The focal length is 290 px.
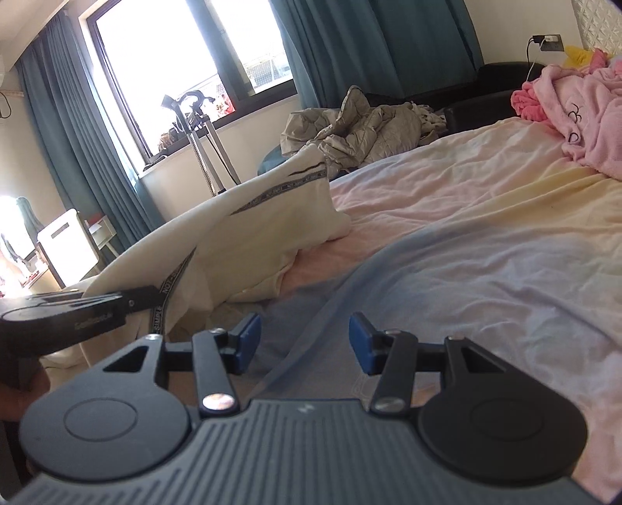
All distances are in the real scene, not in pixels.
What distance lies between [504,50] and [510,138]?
1.28m

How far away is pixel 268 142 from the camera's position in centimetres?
163.7

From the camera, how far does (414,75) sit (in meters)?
1.40

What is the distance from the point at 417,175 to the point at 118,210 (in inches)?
74.84

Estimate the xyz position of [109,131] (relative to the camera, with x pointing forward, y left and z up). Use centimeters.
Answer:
(145.1, 125.9, 76.6)

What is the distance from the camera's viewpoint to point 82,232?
48.64 inches

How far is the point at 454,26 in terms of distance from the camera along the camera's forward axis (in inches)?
47.96

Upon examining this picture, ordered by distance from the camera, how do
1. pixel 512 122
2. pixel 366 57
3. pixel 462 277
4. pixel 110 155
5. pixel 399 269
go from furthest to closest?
1. pixel 110 155
2. pixel 366 57
3. pixel 512 122
4. pixel 399 269
5. pixel 462 277

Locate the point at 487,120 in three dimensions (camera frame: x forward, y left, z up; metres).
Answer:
(0.874, -0.703, 0.500)

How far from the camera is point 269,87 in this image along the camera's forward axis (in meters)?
1.55

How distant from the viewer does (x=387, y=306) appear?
281 mm

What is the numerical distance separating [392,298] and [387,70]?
155.5 centimetres

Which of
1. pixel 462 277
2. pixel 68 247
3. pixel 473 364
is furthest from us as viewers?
pixel 68 247

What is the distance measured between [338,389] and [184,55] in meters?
2.06

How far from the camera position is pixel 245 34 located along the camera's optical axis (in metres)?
1.42

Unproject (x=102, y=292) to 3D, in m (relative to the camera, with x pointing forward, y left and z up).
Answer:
(0.174, 0.148, -0.031)

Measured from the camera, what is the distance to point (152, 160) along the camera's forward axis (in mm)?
1750

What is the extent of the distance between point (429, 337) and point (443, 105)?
167.0 centimetres

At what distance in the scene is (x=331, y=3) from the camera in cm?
117.3

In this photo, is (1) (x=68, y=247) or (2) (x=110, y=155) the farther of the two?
(2) (x=110, y=155)

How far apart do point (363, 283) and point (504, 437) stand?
0.941ft

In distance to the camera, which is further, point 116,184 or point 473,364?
point 116,184

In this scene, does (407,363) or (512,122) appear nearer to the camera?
(407,363)
